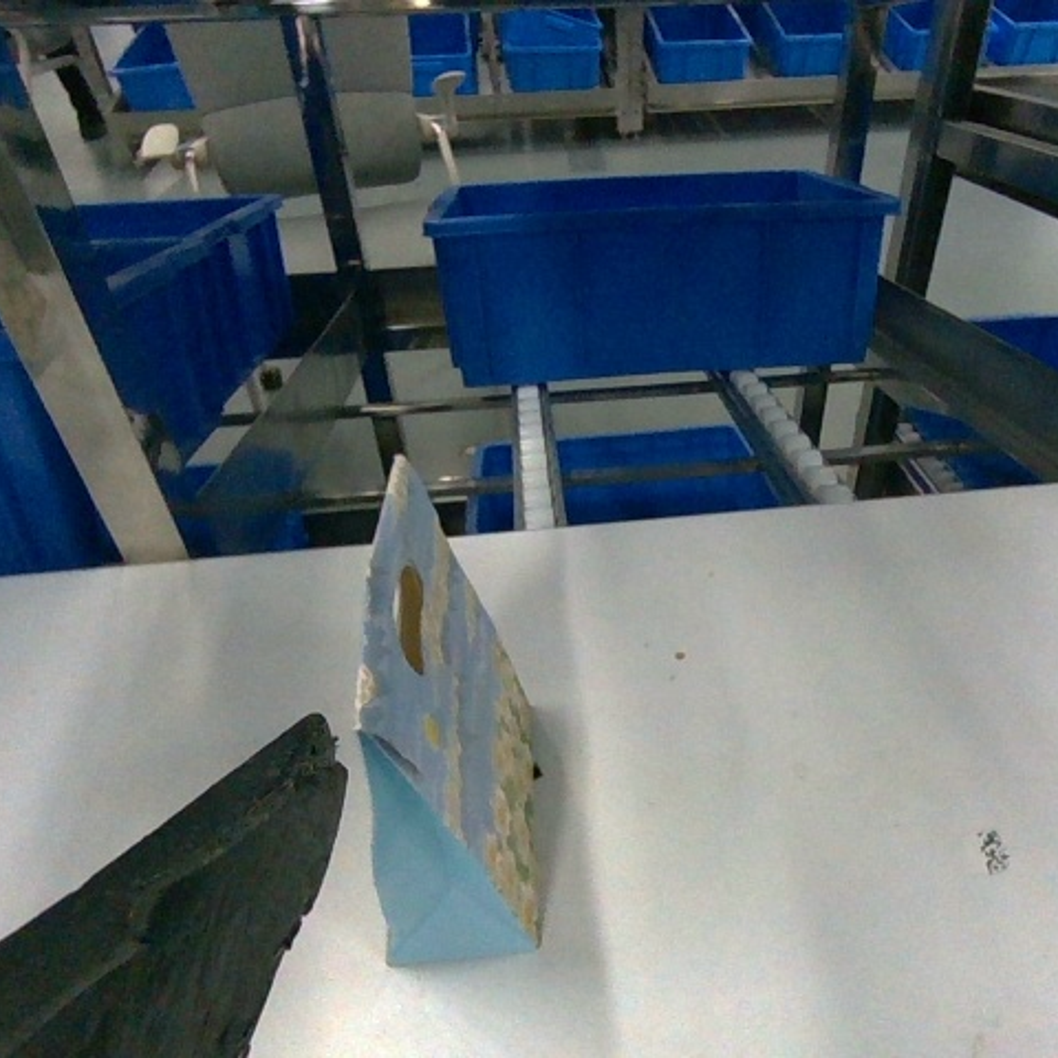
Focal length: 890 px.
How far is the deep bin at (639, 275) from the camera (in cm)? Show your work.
Real span: about 43.3 cm
Edge pixels: (442, 287), (876, 262)
Span in the image = sqrt((876 - 442)^2 + (287 - 262)^2) = 435 px
Distance from the camera = focal length * real span / span in the image = 890 * 43.3 / 435 = 88.6 cm
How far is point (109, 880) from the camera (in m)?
0.072
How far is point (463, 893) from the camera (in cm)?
29.6
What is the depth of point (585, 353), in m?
0.912
